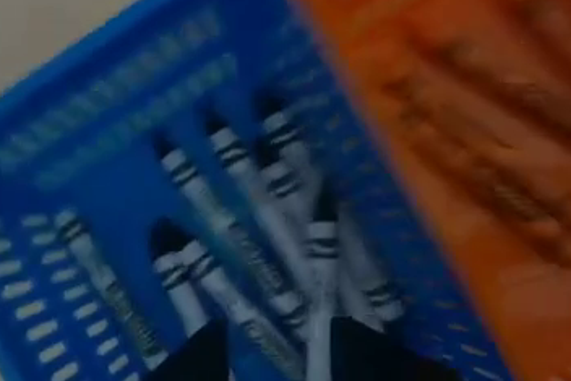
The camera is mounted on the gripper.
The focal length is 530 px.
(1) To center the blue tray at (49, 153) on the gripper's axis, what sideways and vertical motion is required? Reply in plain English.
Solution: Just 0.068 m to the left and 0.029 m up.
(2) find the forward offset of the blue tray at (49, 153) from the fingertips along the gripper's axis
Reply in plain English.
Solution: Looks like 0.062 m.
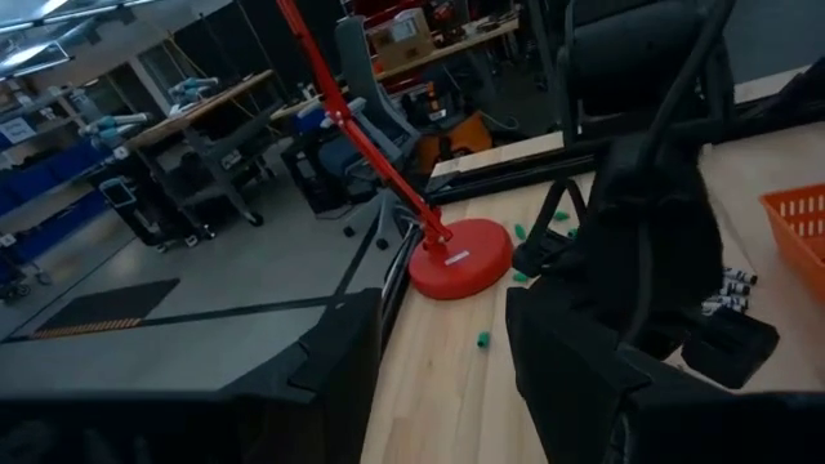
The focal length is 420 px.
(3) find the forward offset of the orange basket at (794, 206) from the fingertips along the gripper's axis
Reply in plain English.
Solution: Looks like 0.279 m.
